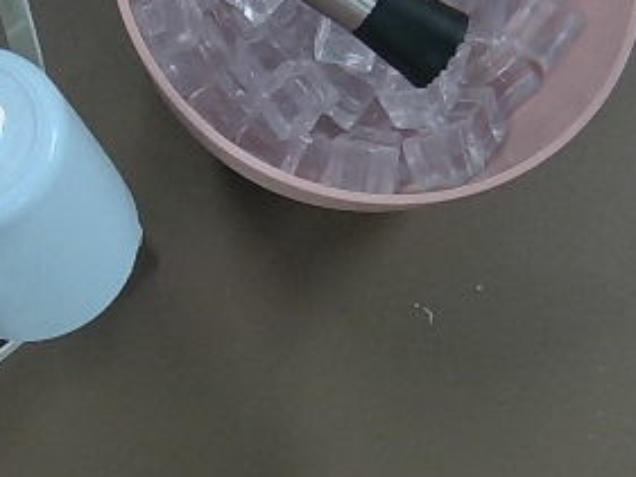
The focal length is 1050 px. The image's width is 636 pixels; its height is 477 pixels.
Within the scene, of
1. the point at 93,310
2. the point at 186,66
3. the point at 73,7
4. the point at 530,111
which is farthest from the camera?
the point at 73,7

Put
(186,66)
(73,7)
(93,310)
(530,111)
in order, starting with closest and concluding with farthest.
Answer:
1. (93,310)
2. (186,66)
3. (530,111)
4. (73,7)

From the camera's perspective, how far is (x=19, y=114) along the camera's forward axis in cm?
28.9

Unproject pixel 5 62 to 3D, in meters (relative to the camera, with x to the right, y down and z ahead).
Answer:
(-0.088, -0.050, 0.293)

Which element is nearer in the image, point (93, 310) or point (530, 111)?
point (93, 310)

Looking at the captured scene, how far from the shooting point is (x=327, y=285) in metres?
0.458

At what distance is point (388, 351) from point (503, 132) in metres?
0.103

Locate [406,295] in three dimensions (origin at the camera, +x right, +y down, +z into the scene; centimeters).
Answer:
(3.8, 2.5, 46.3)

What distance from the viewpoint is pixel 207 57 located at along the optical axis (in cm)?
41.6

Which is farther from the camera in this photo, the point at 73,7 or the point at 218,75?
the point at 73,7

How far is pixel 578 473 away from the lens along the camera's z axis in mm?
456

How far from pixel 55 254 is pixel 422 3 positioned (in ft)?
0.556

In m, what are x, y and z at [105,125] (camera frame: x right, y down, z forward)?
(-0.093, -0.050, 0.460)

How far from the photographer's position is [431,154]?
0.427 m

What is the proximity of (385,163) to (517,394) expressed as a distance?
0.123 metres

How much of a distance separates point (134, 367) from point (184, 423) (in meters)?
0.032

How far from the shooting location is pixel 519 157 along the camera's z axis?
0.406 m

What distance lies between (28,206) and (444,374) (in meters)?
0.228

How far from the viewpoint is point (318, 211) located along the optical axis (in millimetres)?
465

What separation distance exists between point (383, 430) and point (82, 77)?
202 millimetres

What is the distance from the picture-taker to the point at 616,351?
1.552 ft

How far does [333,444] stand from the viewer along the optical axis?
44.1cm

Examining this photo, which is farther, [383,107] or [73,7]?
[73,7]
